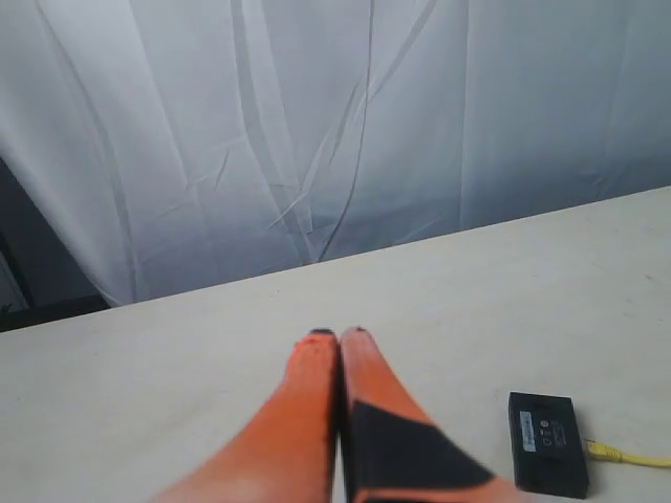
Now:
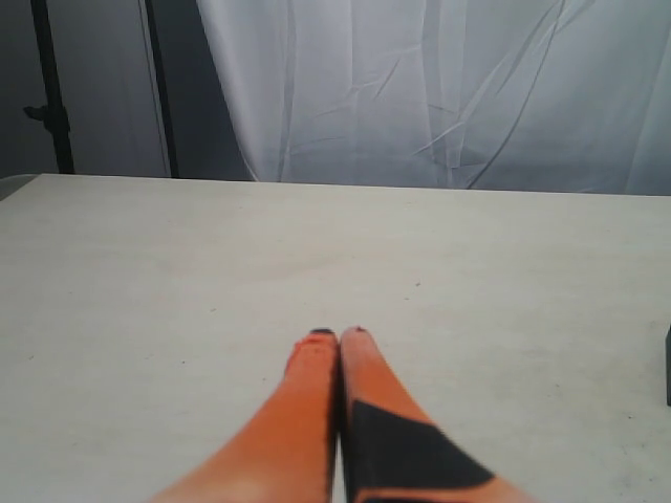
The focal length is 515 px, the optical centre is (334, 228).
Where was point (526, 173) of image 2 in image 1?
[374, 222]
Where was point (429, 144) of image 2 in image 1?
[279, 217]
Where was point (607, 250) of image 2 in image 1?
[451, 310]
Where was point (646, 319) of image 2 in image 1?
[490, 389]
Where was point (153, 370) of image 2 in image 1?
out of view
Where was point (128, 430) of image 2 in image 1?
out of view
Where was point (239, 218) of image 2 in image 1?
[96, 369]
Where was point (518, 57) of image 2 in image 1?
[340, 128]
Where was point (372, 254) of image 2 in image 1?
[243, 379]
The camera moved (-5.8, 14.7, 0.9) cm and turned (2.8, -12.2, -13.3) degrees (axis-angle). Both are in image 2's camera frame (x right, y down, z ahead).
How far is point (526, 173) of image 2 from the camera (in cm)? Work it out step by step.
Match in image 1: (374, 222)
Lens distortion: small
Corrected for the turn = (374, 222) rotated by (-2.8, 12.2, 13.3) degrees = (484, 270)
Shift in y = 270 − 173 = 97 px
Pixels from centre = 270 − 228 = 42 px
Depth = (focal length × move down − pixels from centre × move ahead) ÷ shift = (515 × 14.7 − 42 × 0.9) ÷ 97 = (7570.5 − 37.8) ÷ 97 = 7532.7 ÷ 97 = 77.7 cm
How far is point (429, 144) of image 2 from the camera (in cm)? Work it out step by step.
Match in image 1: (279, 217)
Lens distortion: small
Corrected for the turn = (279, 217) rotated by (-2.8, 12.2, 13.3) degrees = (389, 242)
Shift in y = 242 − 144 = 98 px
Pixels from centre = 242 − 228 = 14 px
Depth = (focal length × move down − pixels from centre × move ahead) ÷ shift = (515 × 14.7 − 14 × 0.9) ÷ 98 = (7570.5 − 12.6) ÷ 98 = 7557.9 ÷ 98 = 77.1 cm
